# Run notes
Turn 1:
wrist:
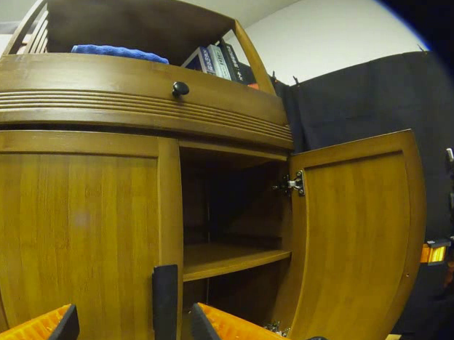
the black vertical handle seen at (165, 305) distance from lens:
22.4 cm
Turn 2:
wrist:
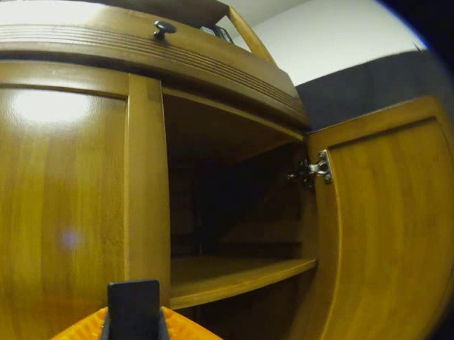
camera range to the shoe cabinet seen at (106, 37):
16.9 cm
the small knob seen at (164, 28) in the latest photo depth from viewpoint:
20.8 cm
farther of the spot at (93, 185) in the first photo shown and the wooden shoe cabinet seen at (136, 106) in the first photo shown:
the wooden shoe cabinet seen at (136, 106) in the first photo shown
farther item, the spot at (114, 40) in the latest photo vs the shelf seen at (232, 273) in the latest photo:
the shelf seen at (232, 273) in the latest photo
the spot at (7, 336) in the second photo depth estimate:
5.3 cm
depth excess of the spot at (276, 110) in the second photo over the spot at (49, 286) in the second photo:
22.3 cm
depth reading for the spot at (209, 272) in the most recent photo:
26.2 cm
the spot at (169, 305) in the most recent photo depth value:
14.1 cm
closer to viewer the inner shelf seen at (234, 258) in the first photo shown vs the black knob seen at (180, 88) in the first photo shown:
the black knob
